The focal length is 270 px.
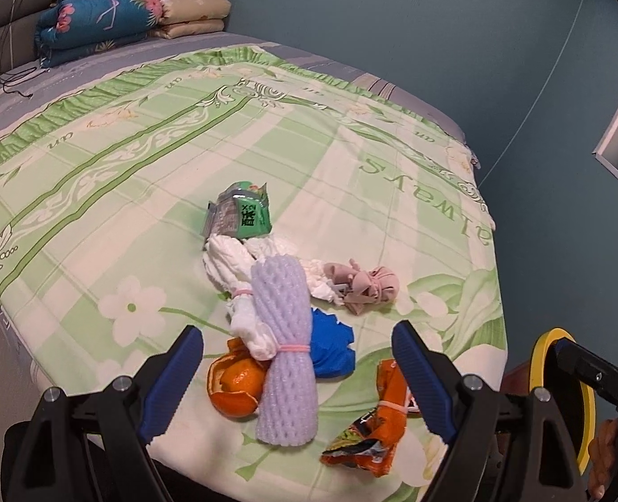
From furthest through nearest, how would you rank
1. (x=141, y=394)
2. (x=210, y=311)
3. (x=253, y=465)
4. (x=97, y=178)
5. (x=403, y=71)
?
1. (x=403, y=71)
2. (x=97, y=178)
3. (x=210, y=311)
4. (x=253, y=465)
5. (x=141, y=394)

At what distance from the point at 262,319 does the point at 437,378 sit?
0.473 ft

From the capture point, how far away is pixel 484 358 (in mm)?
303

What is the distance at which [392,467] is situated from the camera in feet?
0.61

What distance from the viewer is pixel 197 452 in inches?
6.06

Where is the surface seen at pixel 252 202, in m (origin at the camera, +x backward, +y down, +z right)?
(-0.290, -0.053, -0.061)

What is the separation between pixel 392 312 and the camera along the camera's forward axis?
1.006 ft

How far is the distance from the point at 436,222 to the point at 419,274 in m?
0.15

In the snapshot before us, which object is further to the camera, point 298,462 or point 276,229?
point 276,229

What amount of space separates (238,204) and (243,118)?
325 mm

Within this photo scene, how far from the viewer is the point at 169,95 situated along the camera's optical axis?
20.54 inches

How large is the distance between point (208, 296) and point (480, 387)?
23.9cm

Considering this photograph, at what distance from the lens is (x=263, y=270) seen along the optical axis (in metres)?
0.21

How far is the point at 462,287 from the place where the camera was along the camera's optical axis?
37.7 cm

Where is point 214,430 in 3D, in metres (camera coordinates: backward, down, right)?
(-0.171, 0.140, -0.073)

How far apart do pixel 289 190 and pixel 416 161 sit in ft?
1.25

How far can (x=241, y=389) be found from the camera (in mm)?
176

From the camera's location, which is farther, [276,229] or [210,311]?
[276,229]

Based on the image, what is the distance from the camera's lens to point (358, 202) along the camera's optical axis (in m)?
0.43

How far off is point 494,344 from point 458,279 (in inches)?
4.83

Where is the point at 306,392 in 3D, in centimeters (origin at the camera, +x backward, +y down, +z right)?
(-17.6, 10.0, -0.1)

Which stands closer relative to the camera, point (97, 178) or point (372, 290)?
point (372, 290)

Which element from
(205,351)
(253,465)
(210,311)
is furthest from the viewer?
(210,311)
